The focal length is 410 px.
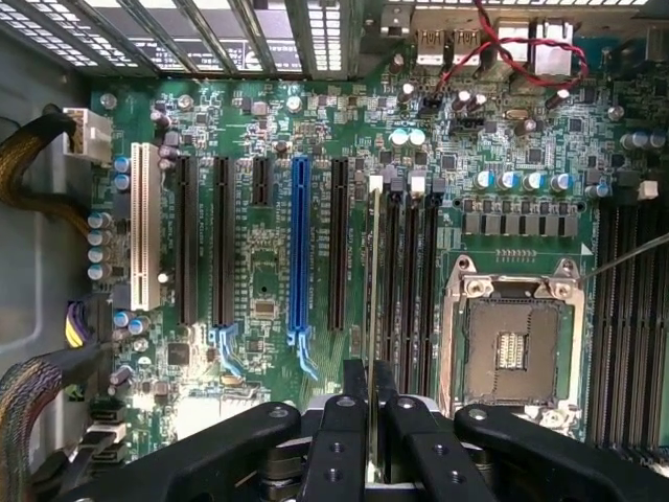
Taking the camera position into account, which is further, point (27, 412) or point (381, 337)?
point (381, 337)

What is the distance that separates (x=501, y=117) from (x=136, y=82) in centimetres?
19.4

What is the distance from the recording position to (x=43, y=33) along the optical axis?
0.559 ft

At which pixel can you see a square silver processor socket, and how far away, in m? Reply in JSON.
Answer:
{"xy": [513, 346], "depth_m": 0.221}

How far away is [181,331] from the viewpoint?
0.733 ft

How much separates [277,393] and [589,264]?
182 millimetres

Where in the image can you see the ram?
[373, 293]

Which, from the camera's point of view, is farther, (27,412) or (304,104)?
(304,104)

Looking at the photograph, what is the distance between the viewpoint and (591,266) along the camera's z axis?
0.219 m

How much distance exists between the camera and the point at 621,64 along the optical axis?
0.211 m

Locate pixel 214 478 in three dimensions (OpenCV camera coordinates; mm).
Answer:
(-24, 46, 83)

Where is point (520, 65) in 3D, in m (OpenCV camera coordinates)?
(0.086, -0.088, 0.188)

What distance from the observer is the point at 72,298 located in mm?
216

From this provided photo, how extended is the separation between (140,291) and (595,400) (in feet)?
0.809

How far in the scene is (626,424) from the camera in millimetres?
223

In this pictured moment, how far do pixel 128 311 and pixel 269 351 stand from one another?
7.9 cm

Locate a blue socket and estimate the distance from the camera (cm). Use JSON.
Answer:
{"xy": [299, 251], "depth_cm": 21.3}

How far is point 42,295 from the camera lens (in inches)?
7.73

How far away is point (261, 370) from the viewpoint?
0.224m
